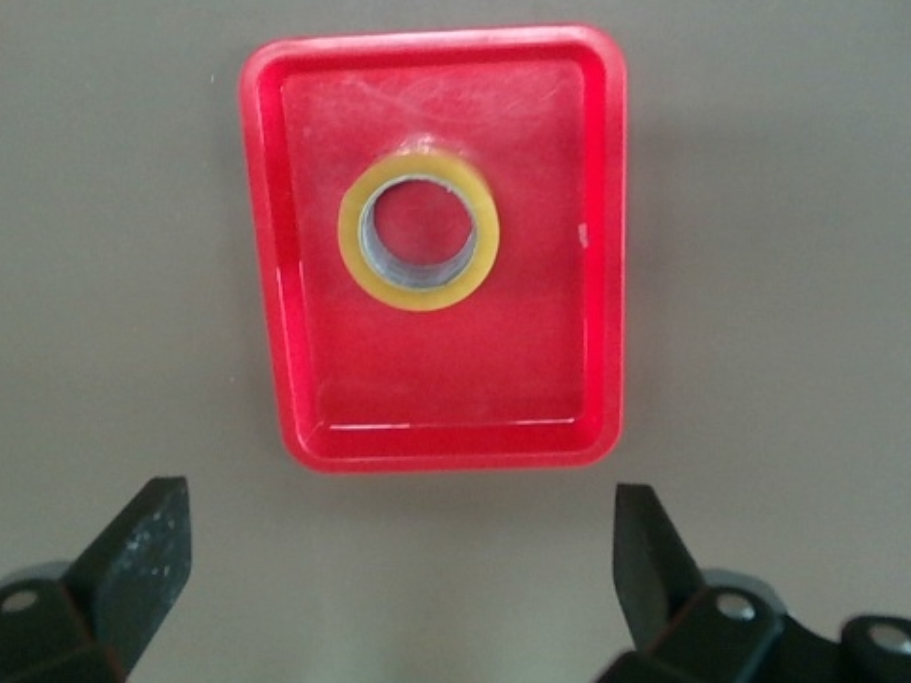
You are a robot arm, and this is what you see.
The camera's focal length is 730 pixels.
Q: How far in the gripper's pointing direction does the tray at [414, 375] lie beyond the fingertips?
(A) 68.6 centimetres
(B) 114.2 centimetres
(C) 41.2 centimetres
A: (C) 41.2 centimetres
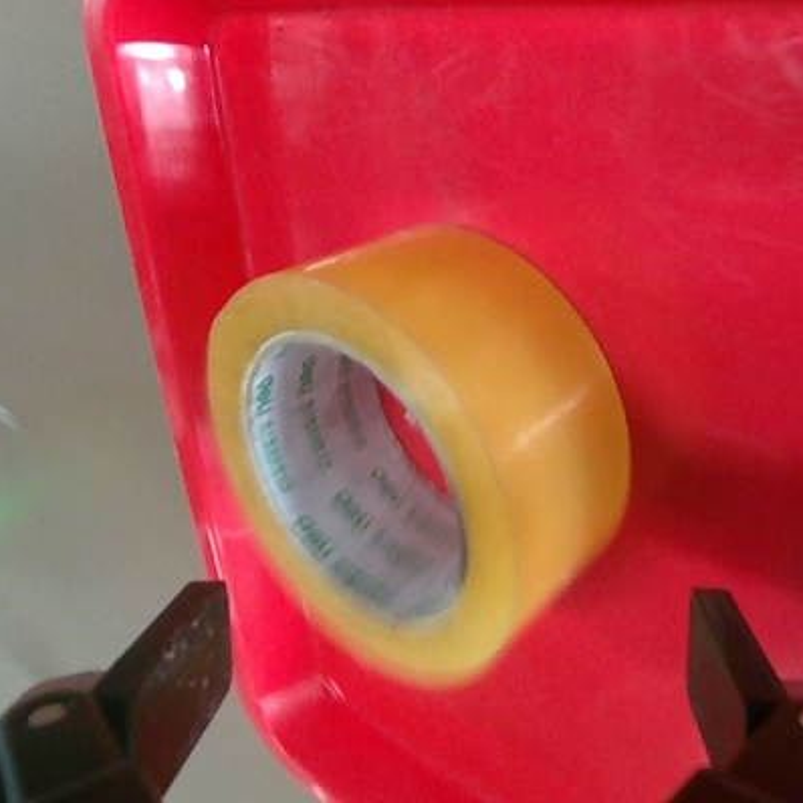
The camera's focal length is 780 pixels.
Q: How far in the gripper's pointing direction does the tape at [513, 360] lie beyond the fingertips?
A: 2.2 centimetres
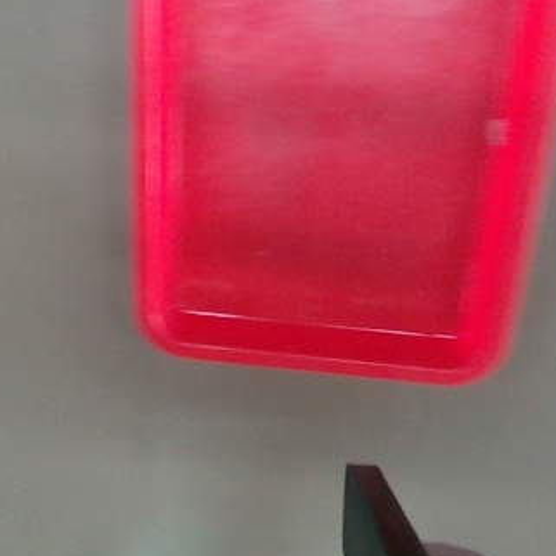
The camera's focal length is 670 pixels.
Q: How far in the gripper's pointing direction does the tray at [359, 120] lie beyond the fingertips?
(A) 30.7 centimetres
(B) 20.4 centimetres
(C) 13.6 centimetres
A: (A) 30.7 centimetres
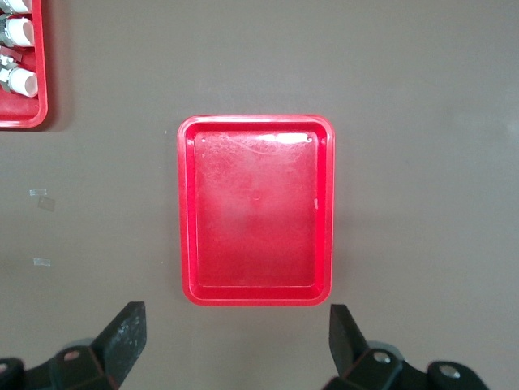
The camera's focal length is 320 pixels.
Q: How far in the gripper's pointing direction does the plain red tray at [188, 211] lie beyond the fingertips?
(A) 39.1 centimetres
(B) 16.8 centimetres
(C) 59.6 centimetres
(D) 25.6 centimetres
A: (A) 39.1 centimetres
